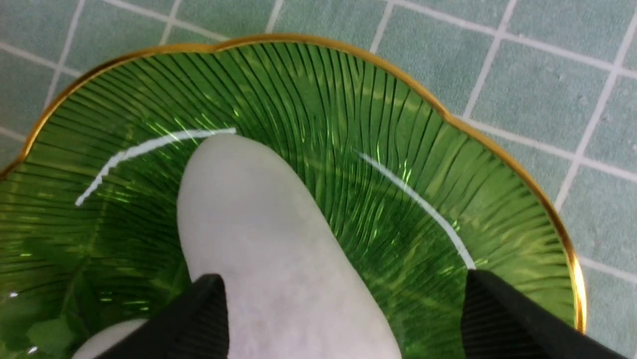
[request] How far off is the green plate located at (498, 220) from whoever took this picture?
A. 0.34 m B. 0.17 m
[reply] B
[request] I'm wondering how far the green plate located at (498, 220) is from the surface at (528, 90).
A. 0.27 m B. 0.13 m C. 0.06 m
[reply] C
[request] How far into the scene is the surface at (528, 90), counting from the camera?
A. 0.13 m B. 0.06 m C. 0.19 m D. 0.08 m
[reply] C
